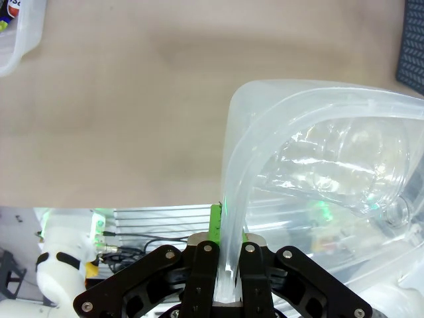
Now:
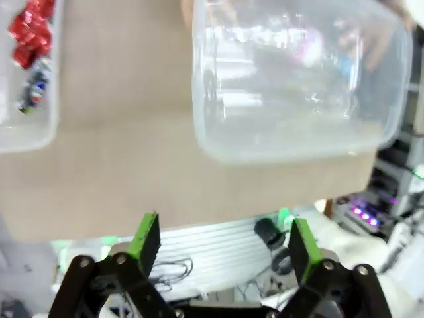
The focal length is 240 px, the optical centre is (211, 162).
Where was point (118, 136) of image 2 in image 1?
[122, 67]
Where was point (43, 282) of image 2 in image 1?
[34, 235]
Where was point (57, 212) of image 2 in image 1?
[32, 171]
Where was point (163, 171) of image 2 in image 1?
[183, 127]
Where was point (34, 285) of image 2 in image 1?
[24, 238]
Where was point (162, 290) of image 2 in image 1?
hidden
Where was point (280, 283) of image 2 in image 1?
hidden
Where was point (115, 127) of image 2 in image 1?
[120, 54]
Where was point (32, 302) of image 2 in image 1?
[22, 255]
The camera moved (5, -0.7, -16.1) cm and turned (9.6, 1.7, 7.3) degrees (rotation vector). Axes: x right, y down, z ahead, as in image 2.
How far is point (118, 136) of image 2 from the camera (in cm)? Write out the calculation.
In image 1: (122, 67)
Lens distortion: too large to triangulate
Estimated depth ≈ 46.5 cm
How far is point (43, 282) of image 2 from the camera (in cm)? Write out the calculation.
In image 1: (34, 235)
Lens distortion: too large to triangulate
Estimated depth ≈ 146.4 cm
